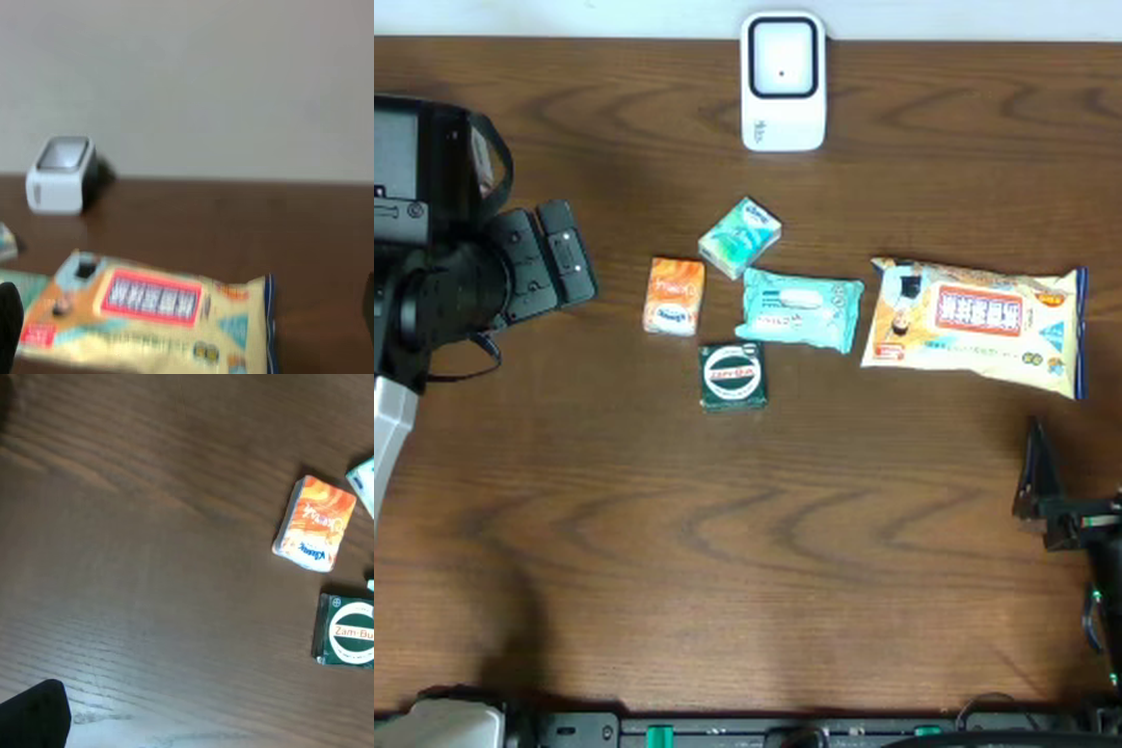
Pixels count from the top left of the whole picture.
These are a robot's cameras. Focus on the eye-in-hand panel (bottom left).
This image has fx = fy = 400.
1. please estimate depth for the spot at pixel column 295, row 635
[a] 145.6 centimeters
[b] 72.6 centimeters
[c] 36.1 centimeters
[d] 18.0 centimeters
c
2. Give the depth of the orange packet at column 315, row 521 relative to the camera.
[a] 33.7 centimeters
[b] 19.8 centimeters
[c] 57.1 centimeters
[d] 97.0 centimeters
a
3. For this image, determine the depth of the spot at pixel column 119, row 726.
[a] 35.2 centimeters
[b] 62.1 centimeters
a
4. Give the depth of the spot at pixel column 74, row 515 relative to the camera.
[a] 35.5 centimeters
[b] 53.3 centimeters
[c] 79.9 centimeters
a
